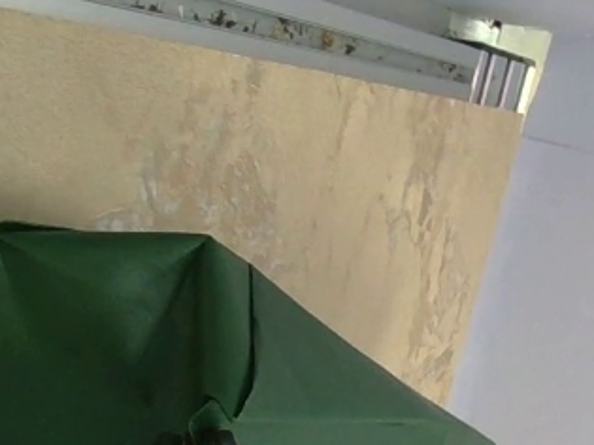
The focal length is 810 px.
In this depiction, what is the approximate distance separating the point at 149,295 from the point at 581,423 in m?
0.399

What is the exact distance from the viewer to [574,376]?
19.93 inches

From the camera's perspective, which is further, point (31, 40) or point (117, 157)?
point (117, 157)

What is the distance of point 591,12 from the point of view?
42.2 cm

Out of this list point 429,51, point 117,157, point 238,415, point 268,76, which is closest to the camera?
point 238,415

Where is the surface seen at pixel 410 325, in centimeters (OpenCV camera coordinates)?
(6.0, 5.6, 44.0)

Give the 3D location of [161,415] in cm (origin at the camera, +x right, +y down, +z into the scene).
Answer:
(-2.9, 4.1, 16.6)

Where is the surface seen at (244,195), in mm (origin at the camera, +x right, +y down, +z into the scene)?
(-19, -9, 286)

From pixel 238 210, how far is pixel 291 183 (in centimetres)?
3.1

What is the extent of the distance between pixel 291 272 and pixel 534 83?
268mm

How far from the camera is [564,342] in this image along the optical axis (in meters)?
0.510

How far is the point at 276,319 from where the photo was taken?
0.184m

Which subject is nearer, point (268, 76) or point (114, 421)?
point (114, 421)

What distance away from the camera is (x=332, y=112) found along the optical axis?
12.54 inches

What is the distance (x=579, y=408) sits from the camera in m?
0.504

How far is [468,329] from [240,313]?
367 millimetres

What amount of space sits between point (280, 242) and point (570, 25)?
0.256 m

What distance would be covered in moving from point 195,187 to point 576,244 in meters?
0.319

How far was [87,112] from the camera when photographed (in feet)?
0.714

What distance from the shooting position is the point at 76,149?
0.715ft

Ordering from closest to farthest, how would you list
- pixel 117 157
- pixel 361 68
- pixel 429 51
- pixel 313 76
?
pixel 117 157 < pixel 313 76 < pixel 361 68 < pixel 429 51

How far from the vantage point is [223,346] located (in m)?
0.169
